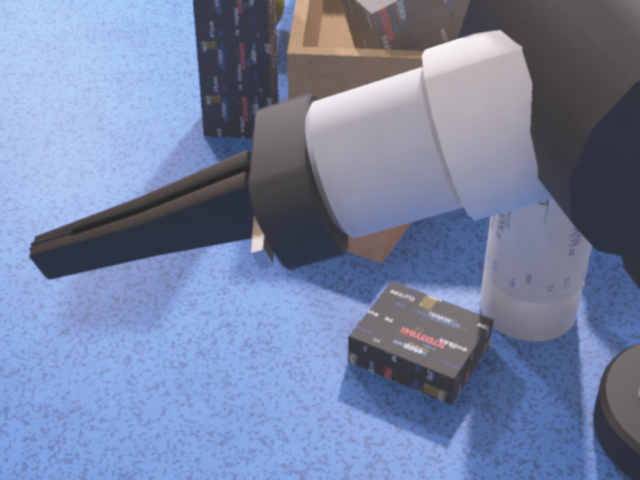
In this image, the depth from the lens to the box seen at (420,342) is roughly eighty-one centimetres.
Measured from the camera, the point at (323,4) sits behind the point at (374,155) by eighty centimetres.
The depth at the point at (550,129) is forty-one centimetres.
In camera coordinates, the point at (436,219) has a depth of ninety-six centimetres.
